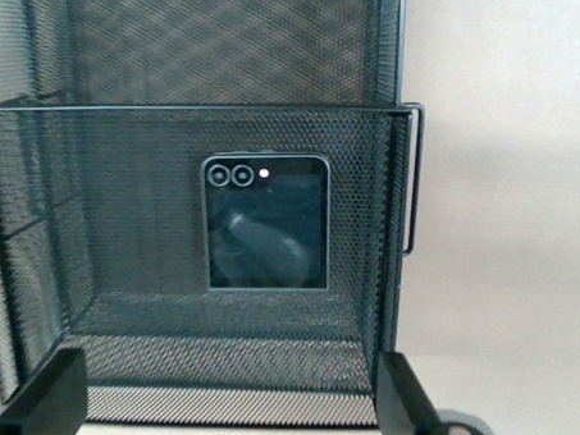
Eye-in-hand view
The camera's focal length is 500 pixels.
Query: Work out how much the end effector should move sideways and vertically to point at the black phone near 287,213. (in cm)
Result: right by 3; up by 1
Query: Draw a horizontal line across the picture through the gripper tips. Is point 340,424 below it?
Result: yes
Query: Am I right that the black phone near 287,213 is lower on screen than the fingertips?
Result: no
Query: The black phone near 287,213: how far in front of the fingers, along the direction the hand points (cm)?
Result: 25
